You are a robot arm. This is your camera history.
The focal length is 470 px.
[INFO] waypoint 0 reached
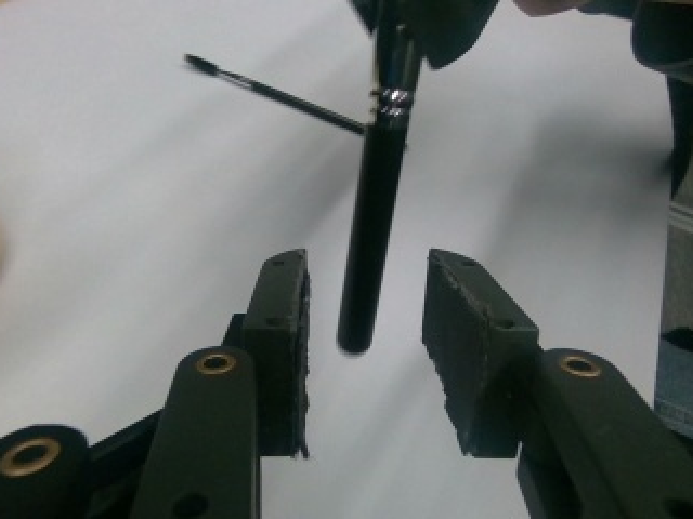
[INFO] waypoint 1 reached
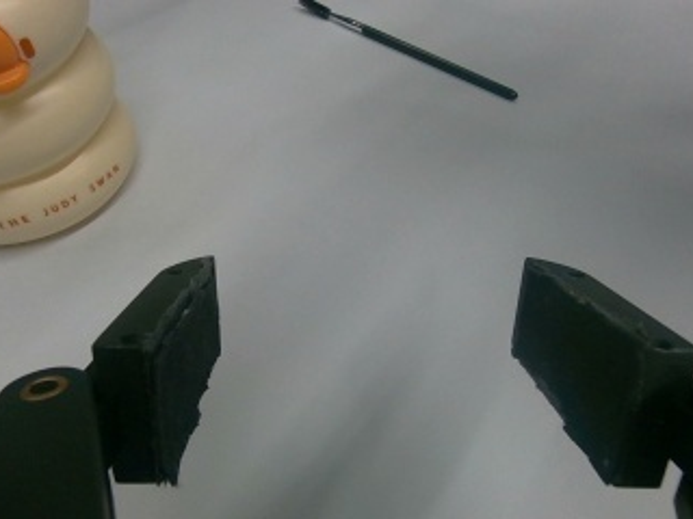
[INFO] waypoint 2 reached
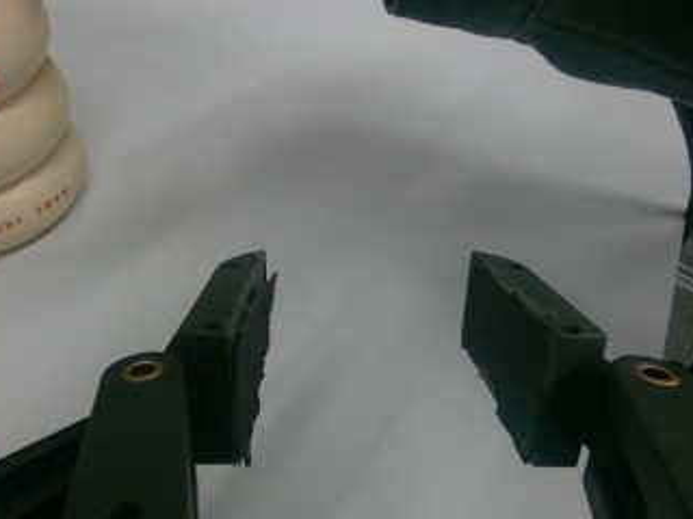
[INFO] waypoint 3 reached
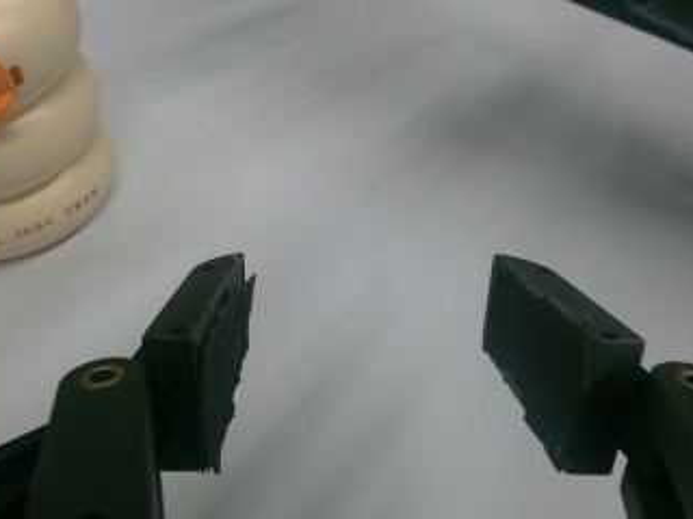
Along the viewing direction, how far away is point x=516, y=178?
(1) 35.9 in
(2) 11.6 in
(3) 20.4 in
(2) 11.6 in

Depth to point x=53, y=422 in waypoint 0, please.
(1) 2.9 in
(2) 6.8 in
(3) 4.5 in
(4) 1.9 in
(2) 6.8 in

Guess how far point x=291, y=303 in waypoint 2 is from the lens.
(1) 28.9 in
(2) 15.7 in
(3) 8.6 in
(3) 8.6 in

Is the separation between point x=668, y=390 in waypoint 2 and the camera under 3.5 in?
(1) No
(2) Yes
(2) Yes

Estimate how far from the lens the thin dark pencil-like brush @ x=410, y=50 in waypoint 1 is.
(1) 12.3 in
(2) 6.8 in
(1) 12.3 in

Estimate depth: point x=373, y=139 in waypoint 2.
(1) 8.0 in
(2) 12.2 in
(2) 12.2 in

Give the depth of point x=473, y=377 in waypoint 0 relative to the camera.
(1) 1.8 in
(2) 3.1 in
(2) 3.1 in

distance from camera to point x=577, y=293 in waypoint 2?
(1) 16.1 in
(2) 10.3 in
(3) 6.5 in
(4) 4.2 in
(2) 10.3 in

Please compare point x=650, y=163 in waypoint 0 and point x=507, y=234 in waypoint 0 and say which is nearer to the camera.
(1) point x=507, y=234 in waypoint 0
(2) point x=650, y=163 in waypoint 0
(1) point x=507, y=234 in waypoint 0

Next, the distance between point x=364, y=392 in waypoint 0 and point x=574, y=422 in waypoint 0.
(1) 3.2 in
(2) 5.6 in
(2) 5.6 in

